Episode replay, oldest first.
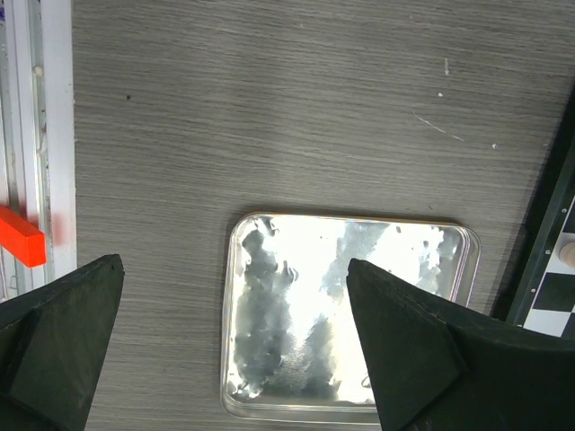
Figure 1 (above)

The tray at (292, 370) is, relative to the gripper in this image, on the right.
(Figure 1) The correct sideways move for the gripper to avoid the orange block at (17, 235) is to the right.
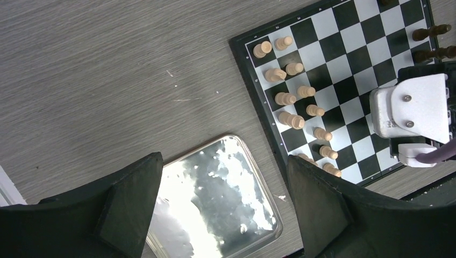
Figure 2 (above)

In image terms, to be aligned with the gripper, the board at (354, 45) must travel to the left.
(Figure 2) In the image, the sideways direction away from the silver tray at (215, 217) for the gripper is right.
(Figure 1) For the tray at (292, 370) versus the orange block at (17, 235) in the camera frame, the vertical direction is down.
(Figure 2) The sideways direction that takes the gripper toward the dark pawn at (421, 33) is right.
